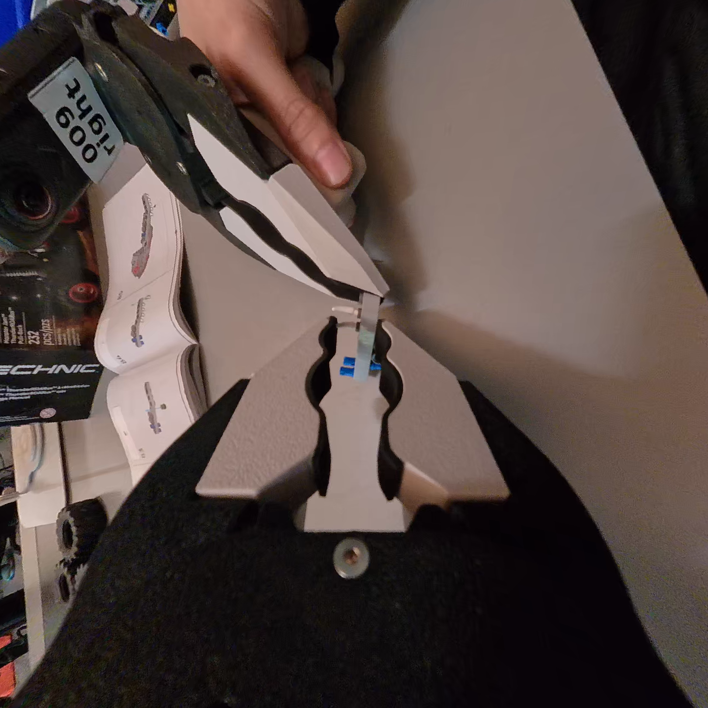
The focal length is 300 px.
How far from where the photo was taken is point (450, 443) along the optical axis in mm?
75

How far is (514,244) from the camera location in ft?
0.458

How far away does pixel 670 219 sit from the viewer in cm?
11.5

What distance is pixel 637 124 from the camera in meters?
0.126

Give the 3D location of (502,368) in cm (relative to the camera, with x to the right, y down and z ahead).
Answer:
(7.0, 0.7, 14.1)

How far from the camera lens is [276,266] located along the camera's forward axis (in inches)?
6.46

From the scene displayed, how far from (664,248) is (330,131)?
0.141 metres

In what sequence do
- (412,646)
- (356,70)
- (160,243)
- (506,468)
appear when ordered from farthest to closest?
(160,243) > (356,70) > (506,468) > (412,646)

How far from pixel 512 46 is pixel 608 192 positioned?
87 mm

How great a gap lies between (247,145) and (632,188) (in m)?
0.152

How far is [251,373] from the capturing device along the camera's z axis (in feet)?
0.722

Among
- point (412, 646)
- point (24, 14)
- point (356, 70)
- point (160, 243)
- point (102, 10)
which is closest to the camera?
point (412, 646)

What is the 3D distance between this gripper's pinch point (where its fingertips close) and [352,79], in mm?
157

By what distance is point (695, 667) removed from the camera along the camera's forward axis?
0.357ft

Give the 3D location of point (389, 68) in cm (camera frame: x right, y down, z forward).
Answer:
(2.0, -16.4, 17.1)

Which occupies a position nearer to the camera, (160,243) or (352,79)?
(352,79)

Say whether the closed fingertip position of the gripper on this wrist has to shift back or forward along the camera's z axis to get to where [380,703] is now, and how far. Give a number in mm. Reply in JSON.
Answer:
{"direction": "back", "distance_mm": 116}

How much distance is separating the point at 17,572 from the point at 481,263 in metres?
2.977

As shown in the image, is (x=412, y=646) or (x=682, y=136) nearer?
(x=412, y=646)

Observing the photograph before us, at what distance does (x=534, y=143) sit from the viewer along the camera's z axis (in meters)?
0.137

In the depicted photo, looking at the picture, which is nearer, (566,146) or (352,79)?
(566,146)

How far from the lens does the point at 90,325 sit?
1.019ft

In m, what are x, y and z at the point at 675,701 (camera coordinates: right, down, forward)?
(0.043, 0.046, 0.040)

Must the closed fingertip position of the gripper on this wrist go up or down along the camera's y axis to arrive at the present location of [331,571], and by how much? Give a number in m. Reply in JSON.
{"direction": "down", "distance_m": 0.050}

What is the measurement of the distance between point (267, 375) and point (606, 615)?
0.301 ft

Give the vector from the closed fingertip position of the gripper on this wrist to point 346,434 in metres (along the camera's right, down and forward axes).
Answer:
(-0.005, 0.064, 0.028)

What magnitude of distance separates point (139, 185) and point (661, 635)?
0.467 metres
